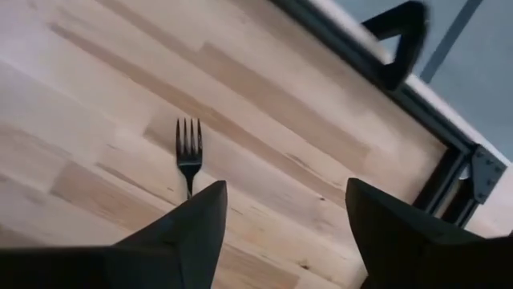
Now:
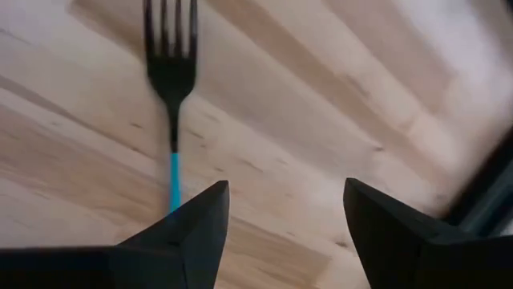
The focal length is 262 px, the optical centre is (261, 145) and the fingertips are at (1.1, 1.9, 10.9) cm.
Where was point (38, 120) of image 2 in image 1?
[122, 187]
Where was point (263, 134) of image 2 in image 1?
[241, 191]
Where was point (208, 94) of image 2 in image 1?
[209, 171]
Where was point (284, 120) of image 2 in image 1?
[254, 182]
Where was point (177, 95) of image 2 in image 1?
[192, 172]
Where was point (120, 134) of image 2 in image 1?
[162, 194]
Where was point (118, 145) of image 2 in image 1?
[160, 200]
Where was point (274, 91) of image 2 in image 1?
[246, 166]
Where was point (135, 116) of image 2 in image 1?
[170, 184]
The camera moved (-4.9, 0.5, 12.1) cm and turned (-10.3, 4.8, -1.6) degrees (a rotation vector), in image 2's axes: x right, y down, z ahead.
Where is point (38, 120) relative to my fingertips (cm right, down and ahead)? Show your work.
Match in image 1: (122, 187)
Lens distortion: small
Without the rotation = (122, 187) rotated by (10.3, -4.8, 1.6) degrees = (94, 136)
Parallax in x = 94 - 38 = 56 px
Pixels from centre = 94 - 261 = -167 px
Depth = (focal length * move right - pixels from centre * move ahead) / parallax = (262 * (-4.9) - (-167) * 12.1) / 56 = (-1283.8 - (-2020.7)) / 56 = 736.9 / 56 = 13.2 cm
Right of the camera ≈ -11.5 cm
Down from the camera ≈ -1.3 cm
Offset = (right, down, depth) - fingertips = (-11.5, -1.3, 13.2) - (1.1, 1.9, 10.9) = (-12.6, -3.2, 2.3) cm
Would closing now pinch that exact spot? no
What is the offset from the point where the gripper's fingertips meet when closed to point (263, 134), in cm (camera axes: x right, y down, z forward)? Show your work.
Match in image 1: (241, 191)
Lens distortion: small
Without the rotation = (241, 191) rotated by (10.3, -4.8, 1.6) degrees = (219, 143)
Parallax in x = 219 - 263 = -44 px
Pixels from centre = 219 - 261 = -42 px
Depth = (focal length * move right - pixels from centre * move ahead) / parallax = (262 * (-4.9) - (-42) * 12.1) / (-44) = (-1283.8 - (-508.2)) / (-44) = -775.6 / (-44) = 17.6 cm
Right of the camera = (x - centre x) * depth / focal length = (263 - 261) * 17.6 / 262 = 0.1 cm
Down from the camera = (y - centre y) * depth / focal length = (134 - 145) * 17.6 / 262 = -0.7 cm
Offset = (right, down, depth) - fingertips = (0.1, -0.7, 17.6) - (1.1, 1.9, 10.9) = (-1.0, -2.6, 6.7) cm
Would closing now pinch that exact spot? no
